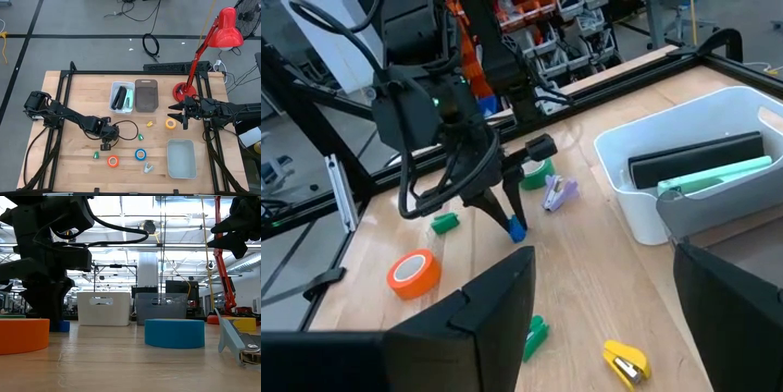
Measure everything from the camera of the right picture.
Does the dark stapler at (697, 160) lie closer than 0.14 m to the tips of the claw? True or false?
False
